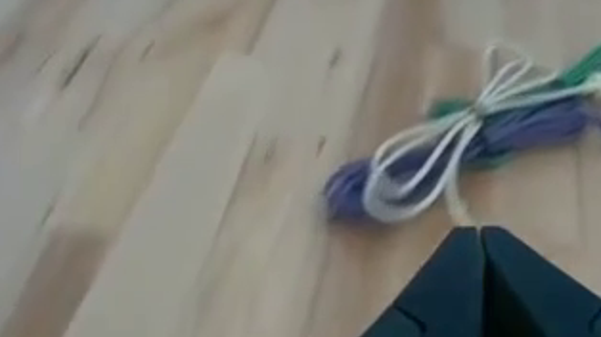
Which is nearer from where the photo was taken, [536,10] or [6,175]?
[6,175]

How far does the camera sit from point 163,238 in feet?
1.044

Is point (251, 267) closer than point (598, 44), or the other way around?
point (251, 267)

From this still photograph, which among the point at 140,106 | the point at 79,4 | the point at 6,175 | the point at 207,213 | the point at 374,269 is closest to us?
the point at 374,269

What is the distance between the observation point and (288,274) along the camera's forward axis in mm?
296

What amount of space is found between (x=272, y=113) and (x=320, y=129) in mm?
31

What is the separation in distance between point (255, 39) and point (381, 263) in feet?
0.649

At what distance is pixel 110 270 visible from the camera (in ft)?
1.015

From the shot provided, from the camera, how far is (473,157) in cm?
32.6

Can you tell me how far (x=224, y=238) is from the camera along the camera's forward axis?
315 mm

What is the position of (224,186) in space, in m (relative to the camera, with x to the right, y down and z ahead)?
(-0.038, 0.009, 0.338)

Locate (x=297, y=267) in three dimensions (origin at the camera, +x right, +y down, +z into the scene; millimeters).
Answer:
(0, 46, 298)

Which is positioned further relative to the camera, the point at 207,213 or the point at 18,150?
the point at 18,150

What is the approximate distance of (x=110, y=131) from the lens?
1.232ft

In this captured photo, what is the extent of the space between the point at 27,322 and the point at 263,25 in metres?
0.234

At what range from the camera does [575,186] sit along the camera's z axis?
0.311 m

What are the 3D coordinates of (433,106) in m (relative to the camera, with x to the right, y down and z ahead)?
(0.079, -0.037, 0.363)

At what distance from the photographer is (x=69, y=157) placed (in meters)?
0.364

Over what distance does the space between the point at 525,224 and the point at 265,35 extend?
22.1cm

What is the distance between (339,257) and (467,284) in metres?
0.221

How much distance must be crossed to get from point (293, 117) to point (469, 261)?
28.7 cm

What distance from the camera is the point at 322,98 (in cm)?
37.8

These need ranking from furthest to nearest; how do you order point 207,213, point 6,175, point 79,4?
point 79,4
point 6,175
point 207,213
